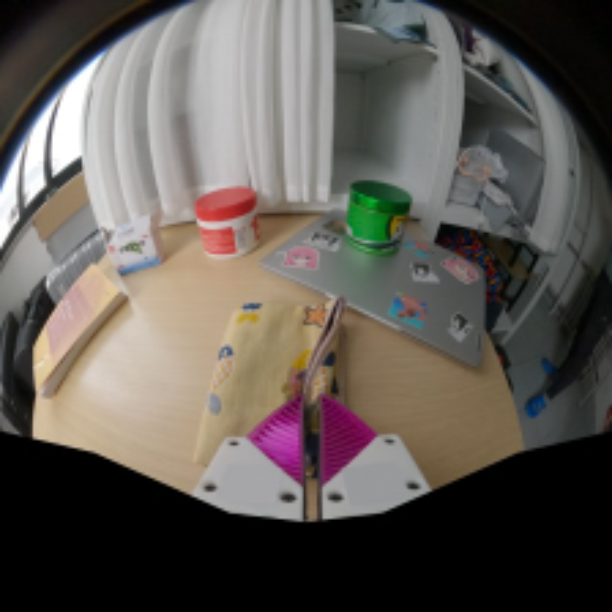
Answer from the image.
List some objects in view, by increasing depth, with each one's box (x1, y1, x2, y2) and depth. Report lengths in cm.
- gray laptop: [262, 210, 486, 366]; 28.0 cm
- green jar: [347, 180, 413, 254]; 29.2 cm
- red and white jar: [194, 189, 260, 260]; 30.7 cm
- cardboard box: [107, 213, 164, 276]; 31.0 cm
- gray storage box: [448, 172, 484, 205]; 43.0 cm
- white shelf: [331, 150, 423, 208]; 60.7 cm

